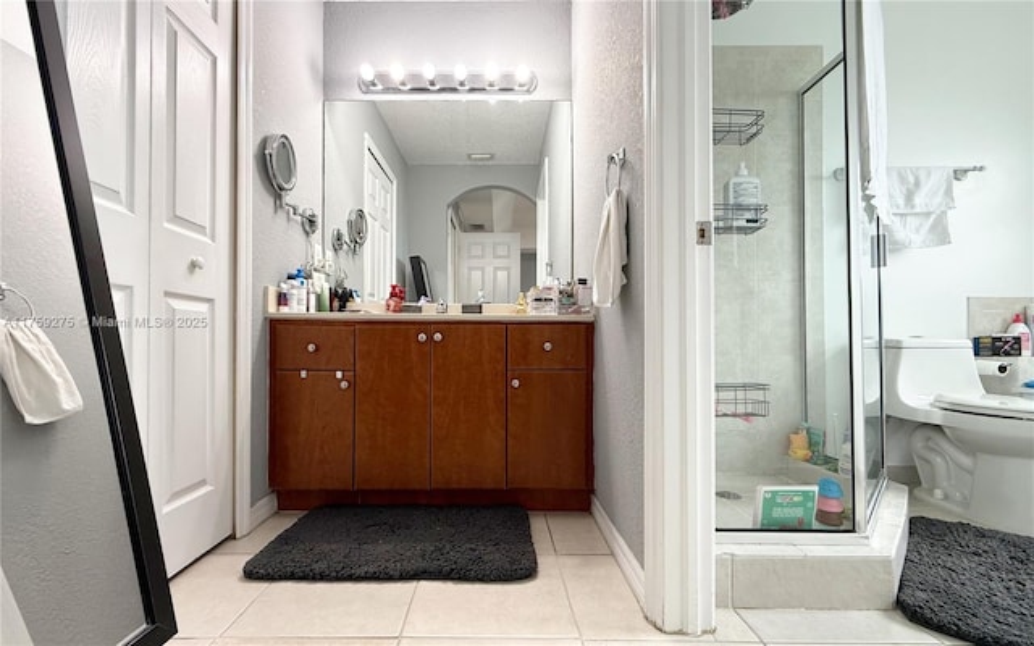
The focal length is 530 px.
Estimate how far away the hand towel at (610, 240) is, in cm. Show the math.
Endpoints: (616, 188), (607, 307)
Actual size ≈ 36.7 cm
Size in pixels = √((616 - 607)² + (307 - 188)²) = 119 px
Distance from the camera = focal length × actual size / size in pixels = 530 × 36.7 / 119 = 163.5 cm
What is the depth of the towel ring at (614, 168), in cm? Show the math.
Endpoints: (624, 147), (607, 196)
Actual size ≈ 17.1 cm
Size in pixels = √((624 - 607)² + (196 - 147)²) = 52 px
Distance from the camera = focal length × actual size / size in pixels = 530 × 17.1 / 52 = 174.3 cm
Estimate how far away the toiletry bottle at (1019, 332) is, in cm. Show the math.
Endpoints: (1012, 317), (1033, 355)
Actual size ≈ 20.0 cm
Size in pixels = √((1033 - 1012)² + (355 - 317)²) = 43 px
Distance from the camera = focal length × actual size / size in pixels = 530 × 20.0 / 43 = 246.5 cm
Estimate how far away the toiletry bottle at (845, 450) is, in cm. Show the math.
Endpoints: (846, 431), (846, 475)
Actual size ≈ 14.1 cm
Size in pixels = 475 - 431 = 44 px
Distance from the camera = focal length × actual size / size in pixels = 530 × 14.1 / 44 = 169.8 cm
